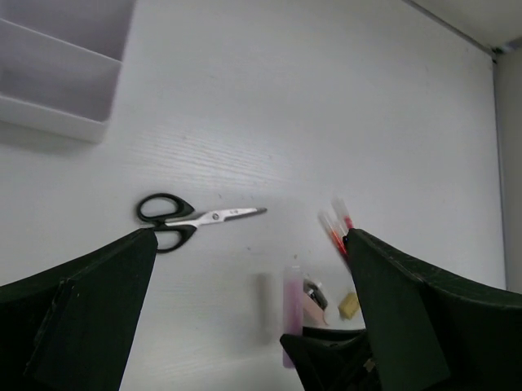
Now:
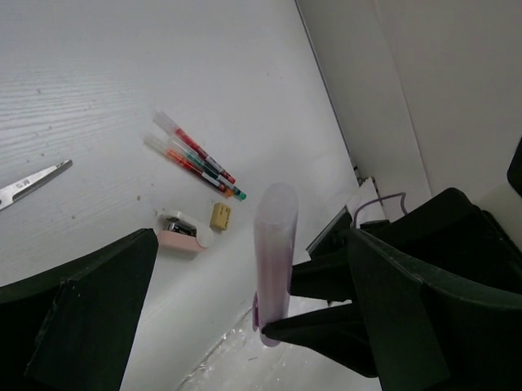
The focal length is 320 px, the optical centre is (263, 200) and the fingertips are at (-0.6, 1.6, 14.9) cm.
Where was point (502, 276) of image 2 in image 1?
out of view
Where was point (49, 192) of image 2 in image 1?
[244, 224]
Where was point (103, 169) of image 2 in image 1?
[283, 224]
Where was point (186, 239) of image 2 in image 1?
[316, 309]
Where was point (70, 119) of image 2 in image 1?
[278, 181]
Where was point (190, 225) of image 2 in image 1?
[324, 298]
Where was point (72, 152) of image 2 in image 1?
[269, 204]
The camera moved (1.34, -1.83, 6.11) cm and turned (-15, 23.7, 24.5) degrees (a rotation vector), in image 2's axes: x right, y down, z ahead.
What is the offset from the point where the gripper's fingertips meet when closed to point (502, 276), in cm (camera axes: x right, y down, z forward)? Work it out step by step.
In image 1: out of view, so can't triangulate
Estimated depth: about 14.8 cm
Right of the camera: about 11.2 cm
Down from the camera: about 3.6 cm
From the fingertips = (right, down, depth) - fingertips = (11.2, 3.6, 14.8) - (-0.6, 1.6, 14.9) = (11.8, 2.0, -0.1) cm
Between the fingers? no
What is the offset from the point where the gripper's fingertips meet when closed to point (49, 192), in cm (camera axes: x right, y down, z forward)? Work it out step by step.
In image 1: (244, 224)
Lens distortion: too large to triangulate
Estimated depth: about 28.8 cm
Right of the camera: about -19.5 cm
Down from the camera: about -0.7 cm
From the fingertips = (right, down, depth) - fingertips = (-19.5, -0.7, 28.8) - (-0.6, 1.6, 14.9) = (-18.9, -2.3, 13.9) cm
Between the fingers? no
